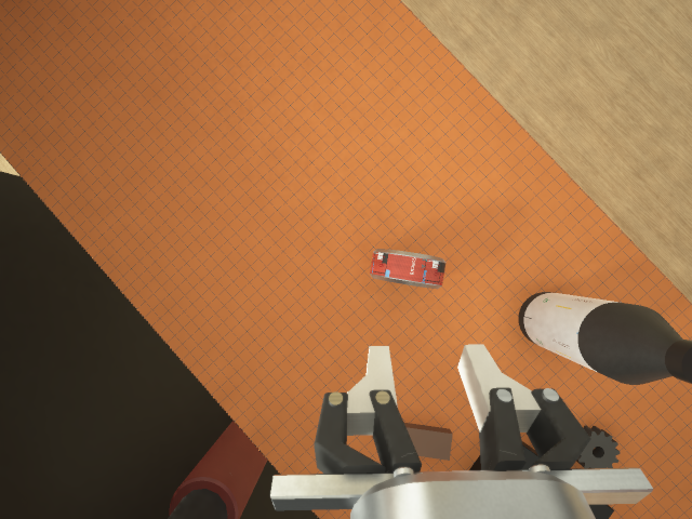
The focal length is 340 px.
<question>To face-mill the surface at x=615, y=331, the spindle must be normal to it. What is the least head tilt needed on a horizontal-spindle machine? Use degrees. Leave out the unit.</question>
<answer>29</answer>
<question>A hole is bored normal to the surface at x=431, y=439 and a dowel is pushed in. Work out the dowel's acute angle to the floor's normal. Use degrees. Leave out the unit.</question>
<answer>0</answer>
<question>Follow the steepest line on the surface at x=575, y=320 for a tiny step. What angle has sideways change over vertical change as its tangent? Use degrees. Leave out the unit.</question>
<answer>0</answer>
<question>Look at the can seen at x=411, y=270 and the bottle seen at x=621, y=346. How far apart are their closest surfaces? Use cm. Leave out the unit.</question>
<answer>11.5</answer>
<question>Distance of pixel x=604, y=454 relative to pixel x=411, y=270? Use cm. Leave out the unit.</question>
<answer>34.0</answer>
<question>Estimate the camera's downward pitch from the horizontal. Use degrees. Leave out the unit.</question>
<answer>87</answer>
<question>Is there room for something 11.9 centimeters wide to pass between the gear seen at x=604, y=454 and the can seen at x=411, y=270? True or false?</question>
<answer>True.</answer>
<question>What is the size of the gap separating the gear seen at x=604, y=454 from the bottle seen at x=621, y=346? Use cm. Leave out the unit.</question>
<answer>10.7</answer>
